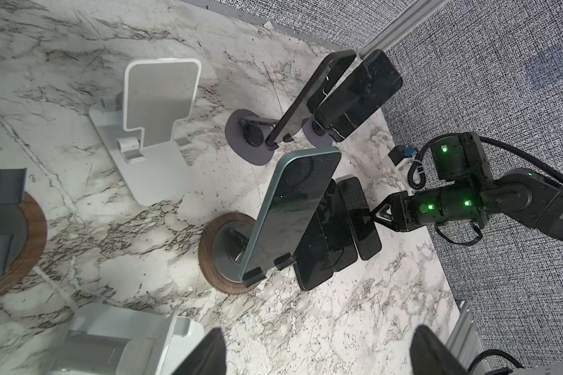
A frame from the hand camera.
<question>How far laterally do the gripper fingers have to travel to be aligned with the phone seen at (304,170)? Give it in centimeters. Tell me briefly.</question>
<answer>Something like 0.8 centimeters left.</answer>
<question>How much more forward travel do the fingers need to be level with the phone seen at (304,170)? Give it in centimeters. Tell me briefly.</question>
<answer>14.4 centimeters forward.</answer>
